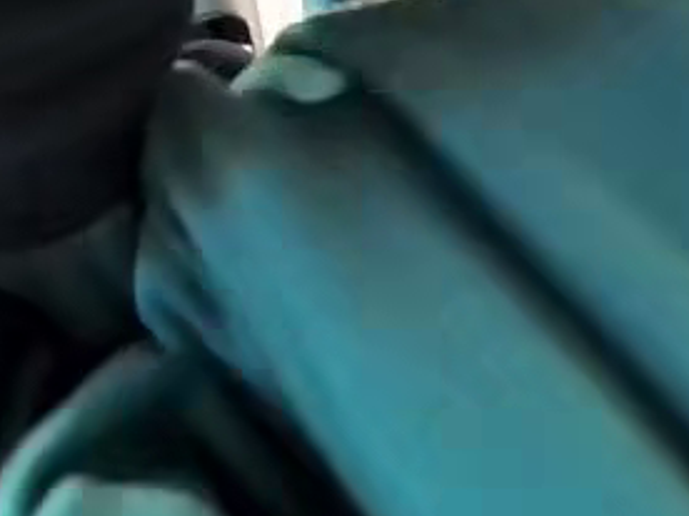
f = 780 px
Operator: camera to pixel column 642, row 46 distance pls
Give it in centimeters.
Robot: 7.1 cm
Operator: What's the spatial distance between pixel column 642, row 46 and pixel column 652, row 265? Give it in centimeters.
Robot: 2.3 cm
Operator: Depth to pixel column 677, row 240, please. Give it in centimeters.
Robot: 6.2 cm
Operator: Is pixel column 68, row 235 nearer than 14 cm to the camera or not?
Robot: yes
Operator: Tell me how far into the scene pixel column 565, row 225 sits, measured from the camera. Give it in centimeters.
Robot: 6.3 cm
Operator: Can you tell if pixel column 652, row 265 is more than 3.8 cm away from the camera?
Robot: yes
